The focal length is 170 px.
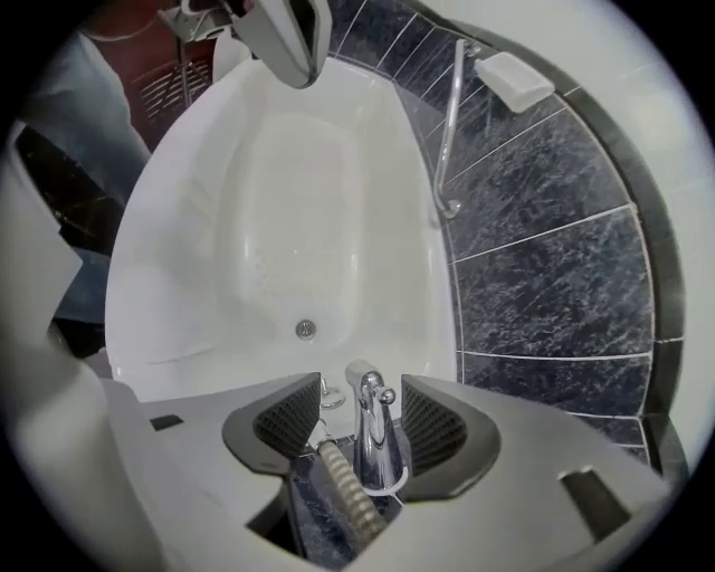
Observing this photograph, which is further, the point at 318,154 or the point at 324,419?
the point at 318,154

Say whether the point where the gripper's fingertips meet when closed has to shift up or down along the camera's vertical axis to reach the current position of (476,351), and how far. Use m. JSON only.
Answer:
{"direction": "down", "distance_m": 0.095}

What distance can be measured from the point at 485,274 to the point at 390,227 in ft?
0.883

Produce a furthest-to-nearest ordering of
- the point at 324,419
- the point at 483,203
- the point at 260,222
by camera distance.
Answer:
the point at 260,222 > the point at 483,203 > the point at 324,419

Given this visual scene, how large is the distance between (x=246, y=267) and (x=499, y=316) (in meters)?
0.608

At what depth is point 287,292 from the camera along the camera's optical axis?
0.413 metres

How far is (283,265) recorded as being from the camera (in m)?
0.414

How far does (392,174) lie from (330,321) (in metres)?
0.471

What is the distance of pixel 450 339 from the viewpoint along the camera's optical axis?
0.400 meters

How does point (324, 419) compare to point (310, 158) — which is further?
point (310, 158)

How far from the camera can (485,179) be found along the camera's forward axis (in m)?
0.304

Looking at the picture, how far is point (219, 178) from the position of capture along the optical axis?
34.0 cm

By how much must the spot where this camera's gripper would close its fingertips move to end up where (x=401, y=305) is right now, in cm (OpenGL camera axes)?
(11.2, 1.3, -30.3)

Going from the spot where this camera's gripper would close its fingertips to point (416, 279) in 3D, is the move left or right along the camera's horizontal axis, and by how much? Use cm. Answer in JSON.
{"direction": "right", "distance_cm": 15.1}

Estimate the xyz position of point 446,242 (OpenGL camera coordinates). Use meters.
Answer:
(0.241, 0.129, -0.428)

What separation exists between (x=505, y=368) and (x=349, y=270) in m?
0.446

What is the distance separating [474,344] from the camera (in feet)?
1.152

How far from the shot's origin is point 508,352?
0.272 meters

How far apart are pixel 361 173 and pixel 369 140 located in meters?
0.143

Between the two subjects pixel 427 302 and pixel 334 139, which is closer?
pixel 427 302

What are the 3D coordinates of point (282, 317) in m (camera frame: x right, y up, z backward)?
(-0.195, -0.072, -0.402)

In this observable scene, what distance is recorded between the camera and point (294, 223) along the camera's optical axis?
428 mm

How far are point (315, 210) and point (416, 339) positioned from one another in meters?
0.434

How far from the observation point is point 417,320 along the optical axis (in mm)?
394

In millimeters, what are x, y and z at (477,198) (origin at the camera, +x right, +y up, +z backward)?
(288, 222, -332)

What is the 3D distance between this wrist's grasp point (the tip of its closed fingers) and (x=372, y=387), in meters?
0.098

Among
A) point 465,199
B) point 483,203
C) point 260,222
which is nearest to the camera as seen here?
point 483,203
